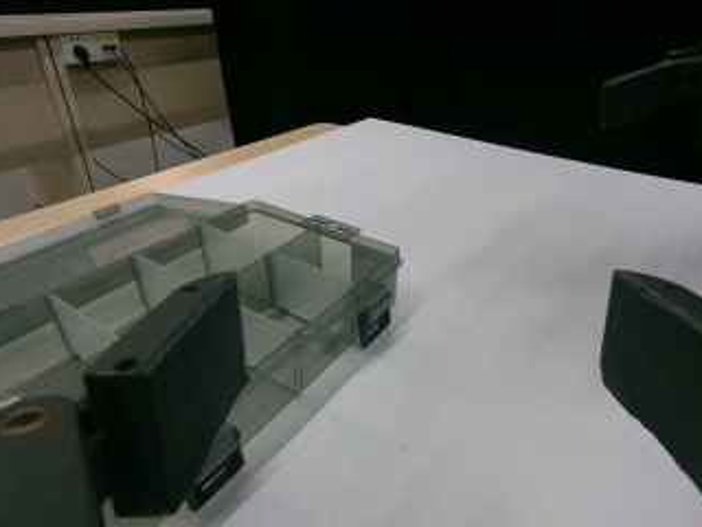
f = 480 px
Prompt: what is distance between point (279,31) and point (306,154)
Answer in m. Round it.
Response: Point (306,154) lies at a distance from point (279,31) of about 0.8 metres.

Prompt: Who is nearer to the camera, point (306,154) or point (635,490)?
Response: Of point (306,154) and point (635,490), the lower depth value goes to point (635,490).

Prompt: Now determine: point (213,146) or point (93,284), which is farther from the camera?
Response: Checking point (213,146) against point (93,284), the farther from the camera turns out to be point (213,146).

